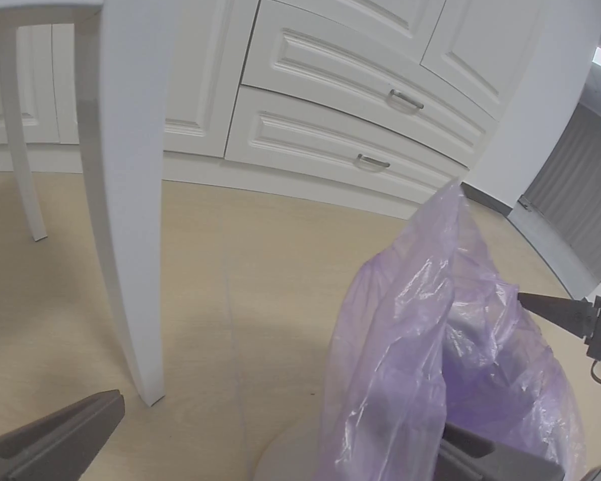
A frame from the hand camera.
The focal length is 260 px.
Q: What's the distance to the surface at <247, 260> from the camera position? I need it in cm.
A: Roughly 49.2cm.
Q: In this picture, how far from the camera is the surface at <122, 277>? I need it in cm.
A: Roughly 10.4cm.
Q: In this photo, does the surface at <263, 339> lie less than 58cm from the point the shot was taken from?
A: Yes.
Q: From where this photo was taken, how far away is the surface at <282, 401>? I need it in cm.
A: Roughly 31.4cm.
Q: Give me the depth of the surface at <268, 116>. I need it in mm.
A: Roughly 571mm.
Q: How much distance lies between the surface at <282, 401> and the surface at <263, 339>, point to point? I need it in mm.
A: Roughly 97mm.
